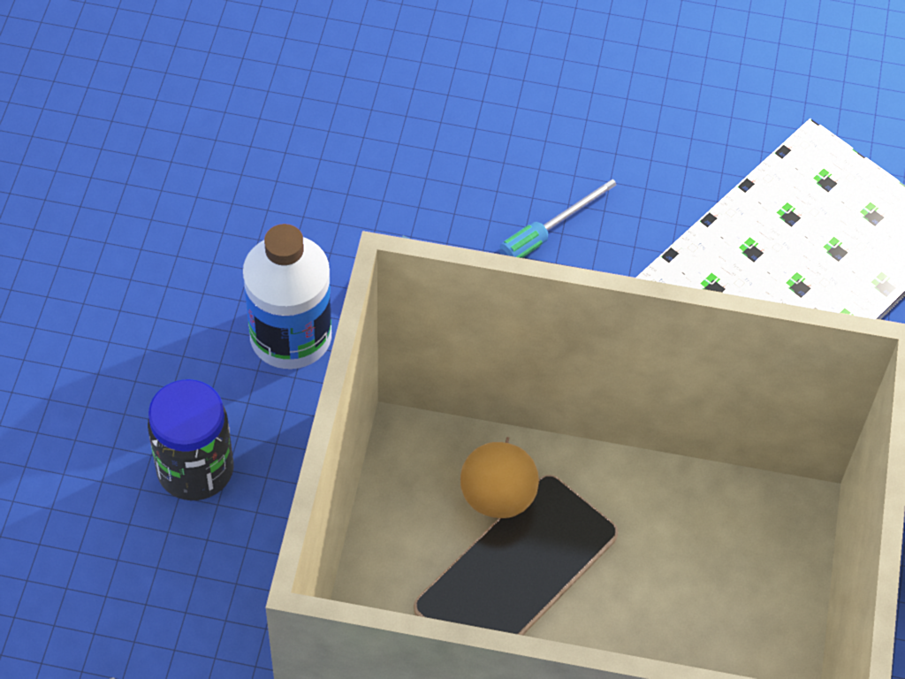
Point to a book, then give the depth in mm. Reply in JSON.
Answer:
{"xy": [801, 232], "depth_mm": 1745}

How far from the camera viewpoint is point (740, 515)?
1.616 meters

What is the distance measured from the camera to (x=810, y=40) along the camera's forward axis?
1.876 m

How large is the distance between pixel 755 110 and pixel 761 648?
0.515m

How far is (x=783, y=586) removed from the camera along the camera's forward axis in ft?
5.202

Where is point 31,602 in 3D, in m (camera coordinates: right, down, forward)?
(-0.318, 0.199, 1.564)

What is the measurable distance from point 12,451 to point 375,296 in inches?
13.17

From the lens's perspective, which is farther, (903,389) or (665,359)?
(665,359)

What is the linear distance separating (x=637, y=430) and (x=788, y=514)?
5.31 inches

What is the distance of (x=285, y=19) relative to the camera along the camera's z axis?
187.1 centimetres

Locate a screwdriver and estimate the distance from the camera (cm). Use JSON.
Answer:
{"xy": [540, 231], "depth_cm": 173.4}

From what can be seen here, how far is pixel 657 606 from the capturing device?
1.574 meters

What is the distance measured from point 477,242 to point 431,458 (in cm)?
21.3

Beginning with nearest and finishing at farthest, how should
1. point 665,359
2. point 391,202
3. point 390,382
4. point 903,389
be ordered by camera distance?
point 903,389 < point 665,359 < point 390,382 < point 391,202

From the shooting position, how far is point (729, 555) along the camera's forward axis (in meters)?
1.598

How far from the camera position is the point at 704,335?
4.894ft

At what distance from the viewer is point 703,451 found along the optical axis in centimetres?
163.2

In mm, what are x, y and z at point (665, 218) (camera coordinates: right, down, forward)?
(182, -103, 1767)
